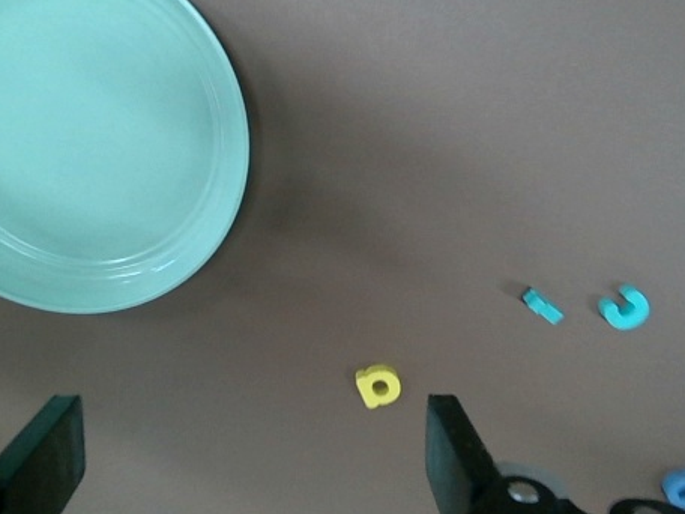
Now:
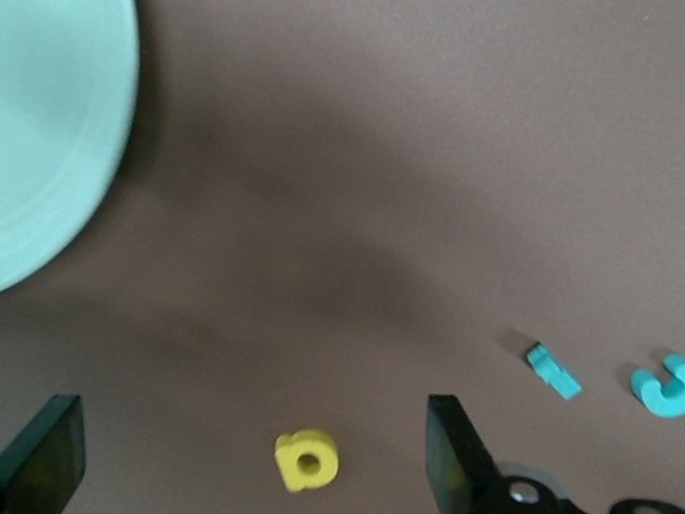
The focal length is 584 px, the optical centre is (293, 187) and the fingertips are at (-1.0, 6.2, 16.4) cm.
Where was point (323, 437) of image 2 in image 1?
[388, 368]
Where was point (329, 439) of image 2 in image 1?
[393, 369]
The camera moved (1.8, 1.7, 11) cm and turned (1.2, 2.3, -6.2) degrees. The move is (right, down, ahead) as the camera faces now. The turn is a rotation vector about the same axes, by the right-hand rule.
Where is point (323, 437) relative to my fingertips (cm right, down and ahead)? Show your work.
Match in image 1: (388, 368)
Lens distortion: small
With the camera's turn undone = (388, 368) rotated by (-1.2, -2.3, 6.2) degrees = (344, 389)
Disparity in y = 389 - 437 = -48 px
Pixels from centre = 389 - 187 = 202 px
Depth = (focal length * move down - pixels from centre * move ahead) / disparity = (584 * 1.7 - 202 * 11) / (-48) = (992.8 - 2222) / (-48) = -1229.2 / (-48) = 25.6 cm
Right of the camera = (x - centre x) * depth / focal length = (323 - 293) * 25.6 / 584 = 1.3 cm
Down from the camera = (y - centre y) * depth / focal length = (437 - 187) * 25.6 / 584 = 11.0 cm
From the fingertips = (right, down, depth) - fingertips = (1.3, 11.0, 25.6) - (-1.0, 6.2, 16.4) = (2.3, 4.8, 9.2) cm
Would the fingertips close on that exact spot? no
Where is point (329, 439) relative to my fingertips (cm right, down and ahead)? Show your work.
Match in image 1: (393, 369)
Lens distortion: small
With the camera's turn undone = (393, 369) rotated by (-1.2, -2.3, 6.2) degrees = (349, 390)
Disparity in y = 390 - 439 = -49 px
Pixels from centre = 390 - 187 = 203 px
Depth = (focal length * move down - pixels from centre * move ahead) / disparity = (584 * 1.7 - 203 * 11) / (-49) = (992.8 - 2233) / (-49) = -1240.2 / (-49) = 25.3 cm
Right of the camera = (x - centre x) * depth / focal length = (329 - 293) * 25.3 / 584 = 1.6 cm
Down from the camera = (y - centre y) * depth / focal length = (439 - 187) * 25.3 / 584 = 10.9 cm
From the fingertips = (right, down, depth) - fingertips = (1.6, 10.9, 25.3) - (-1.0, 6.2, 16.4) = (2.6, 4.7, 8.9) cm
Would the fingertips close on that exact spot? no
